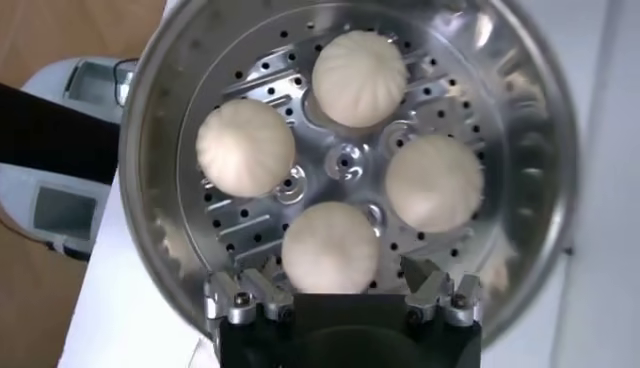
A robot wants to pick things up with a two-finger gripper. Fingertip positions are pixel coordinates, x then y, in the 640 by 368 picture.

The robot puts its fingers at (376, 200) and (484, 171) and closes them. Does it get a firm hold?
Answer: Yes

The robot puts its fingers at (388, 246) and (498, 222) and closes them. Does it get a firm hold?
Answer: No

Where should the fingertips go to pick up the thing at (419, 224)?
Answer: [[411, 131], [448, 239]]

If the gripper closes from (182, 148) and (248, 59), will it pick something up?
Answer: No

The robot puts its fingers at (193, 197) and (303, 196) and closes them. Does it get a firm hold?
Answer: No

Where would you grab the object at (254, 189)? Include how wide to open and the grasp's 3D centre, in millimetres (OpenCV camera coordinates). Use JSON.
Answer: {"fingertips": [[213, 195], [283, 105]], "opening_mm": 90, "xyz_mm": [-60, -28, 260]}

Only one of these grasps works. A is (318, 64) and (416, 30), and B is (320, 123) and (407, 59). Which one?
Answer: B

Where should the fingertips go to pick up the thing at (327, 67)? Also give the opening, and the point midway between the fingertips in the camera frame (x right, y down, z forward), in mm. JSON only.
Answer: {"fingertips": [[304, 74], [412, 94]], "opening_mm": 90, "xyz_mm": [28, -83, 268]}

